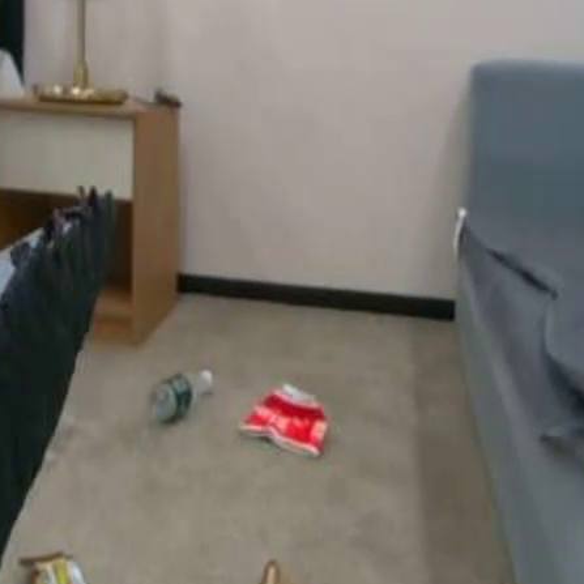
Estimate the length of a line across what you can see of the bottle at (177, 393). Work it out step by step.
True size ≈ 14.3 cm
Opposite edges: (153, 417), (200, 371)
Size in pixels = √((200 - 153)² + (417 - 371)²) = 66 px
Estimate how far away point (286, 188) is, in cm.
190.3
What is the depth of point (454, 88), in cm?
182.8
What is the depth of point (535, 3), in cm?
177.9
